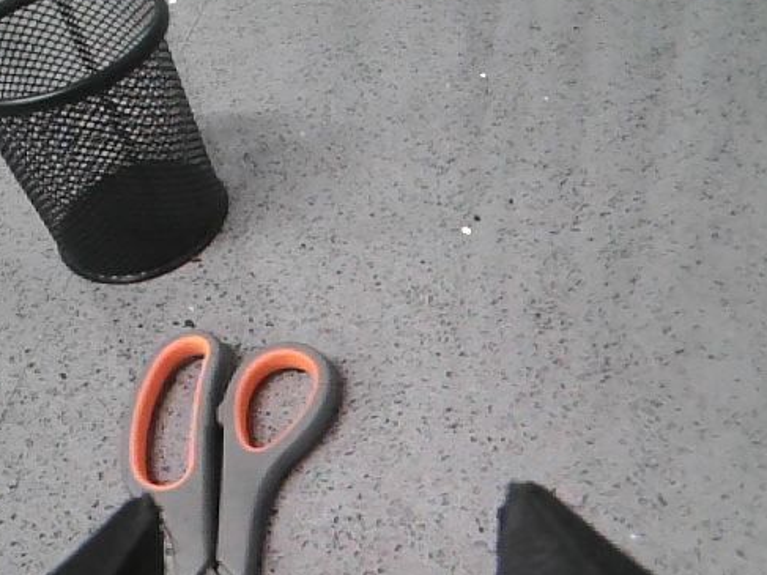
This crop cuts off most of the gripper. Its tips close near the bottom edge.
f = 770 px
Q1. From the fingertips, how far forward (along the gripper axis) is the scissors (inches)? Leave out the unit.
A1. 4.9

Q2. What lateral correction lines the TCP up with the scissors (inches)? Leave out the unit. Count right as positive.
A2. -1.5

